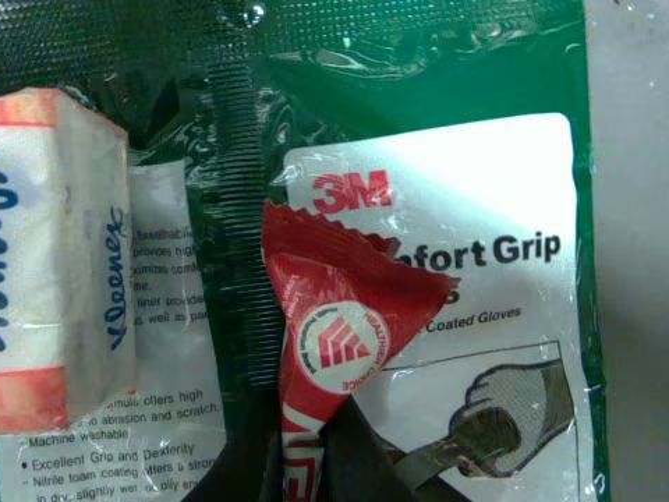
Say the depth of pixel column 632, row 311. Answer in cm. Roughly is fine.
I'd estimate 10cm.
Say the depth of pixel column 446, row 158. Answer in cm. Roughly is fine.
I'd estimate 9cm.
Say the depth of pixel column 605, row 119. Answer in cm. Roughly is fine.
I'd estimate 10cm.
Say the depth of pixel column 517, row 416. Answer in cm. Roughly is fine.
I'd estimate 9cm.
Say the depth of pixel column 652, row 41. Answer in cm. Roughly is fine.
I'd estimate 10cm.
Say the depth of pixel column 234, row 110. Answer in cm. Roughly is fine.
I'd estimate 9cm.
